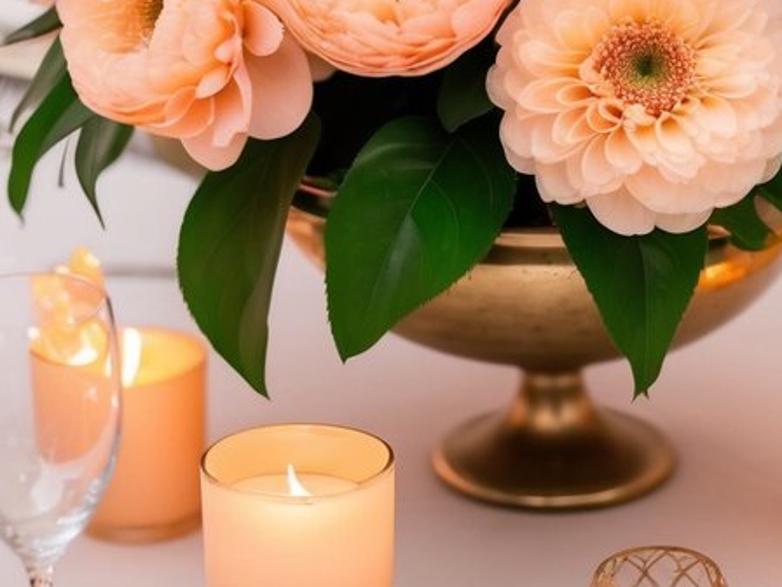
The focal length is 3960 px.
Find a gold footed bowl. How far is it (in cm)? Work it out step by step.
Location: (550, 367)
Edge pixels: (402, 338), (767, 283)
Size in the image = sqrt((767 - 402)^2 + (338 - 283)^2) = 369 px
Actual size: about 14.8 cm
Distance from the camera = focal length * actual size / size in the image = 3960 * 14.8 / 369 = 158.8 cm
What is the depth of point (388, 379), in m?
1.735
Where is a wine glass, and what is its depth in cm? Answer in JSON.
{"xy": [34, 484], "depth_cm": 137.5}
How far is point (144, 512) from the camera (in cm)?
157.5
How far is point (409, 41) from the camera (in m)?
1.425
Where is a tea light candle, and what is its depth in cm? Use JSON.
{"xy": [299, 568], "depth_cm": 142.3}
